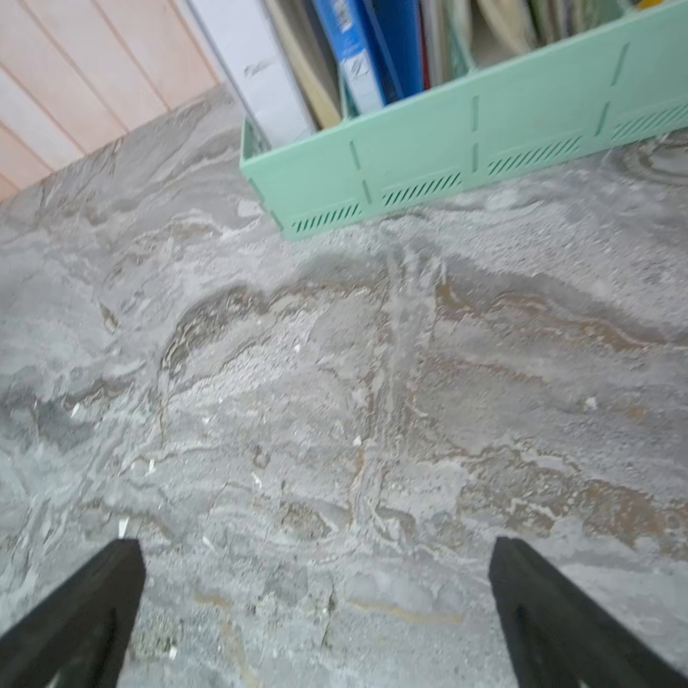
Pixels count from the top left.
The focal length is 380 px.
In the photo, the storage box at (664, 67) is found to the right of the gripper.
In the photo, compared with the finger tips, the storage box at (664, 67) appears higher.
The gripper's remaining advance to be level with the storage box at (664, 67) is 8 inches.
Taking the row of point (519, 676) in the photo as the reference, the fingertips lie above it.
